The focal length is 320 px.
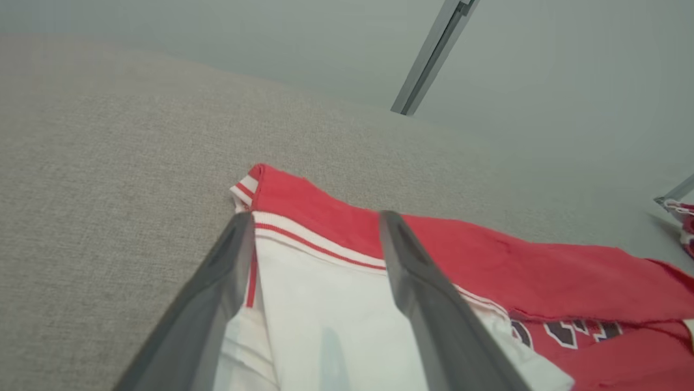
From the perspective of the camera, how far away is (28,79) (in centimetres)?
24.1

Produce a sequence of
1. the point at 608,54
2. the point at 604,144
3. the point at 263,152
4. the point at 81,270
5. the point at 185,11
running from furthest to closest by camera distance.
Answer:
1. the point at 604,144
2. the point at 608,54
3. the point at 185,11
4. the point at 263,152
5. the point at 81,270

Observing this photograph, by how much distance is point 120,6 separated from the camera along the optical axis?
550 millimetres

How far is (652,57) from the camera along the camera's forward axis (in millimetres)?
764

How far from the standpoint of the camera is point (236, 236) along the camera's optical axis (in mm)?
89

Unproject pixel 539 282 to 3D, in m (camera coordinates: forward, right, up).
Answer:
(0.236, 0.139, -0.063)

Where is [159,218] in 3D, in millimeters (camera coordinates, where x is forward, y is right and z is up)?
(185, -114, -14)

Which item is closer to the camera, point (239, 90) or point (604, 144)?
point (239, 90)

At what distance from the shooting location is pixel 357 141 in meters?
0.334

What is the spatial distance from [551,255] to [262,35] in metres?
0.618

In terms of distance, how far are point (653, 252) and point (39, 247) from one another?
60.1 centimetres

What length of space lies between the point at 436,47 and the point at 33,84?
68.9 centimetres

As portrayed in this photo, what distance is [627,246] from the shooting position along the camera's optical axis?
1.250 ft

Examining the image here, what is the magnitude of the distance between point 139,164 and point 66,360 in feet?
0.425

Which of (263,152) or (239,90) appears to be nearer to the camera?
(263,152)

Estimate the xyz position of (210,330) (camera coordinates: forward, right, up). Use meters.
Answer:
(0.065, -0.029, -0.029)

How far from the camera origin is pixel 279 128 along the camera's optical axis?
0.993ft

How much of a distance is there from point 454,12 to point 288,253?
67.9cm

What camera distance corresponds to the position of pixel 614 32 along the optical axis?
0.715 m

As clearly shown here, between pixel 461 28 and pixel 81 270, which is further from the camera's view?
pixel 461 28

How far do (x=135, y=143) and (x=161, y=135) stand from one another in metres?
0.021

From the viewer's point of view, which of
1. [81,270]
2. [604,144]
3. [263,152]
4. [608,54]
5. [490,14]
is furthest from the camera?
[604,144]

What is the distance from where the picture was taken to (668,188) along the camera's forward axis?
3.606 feet
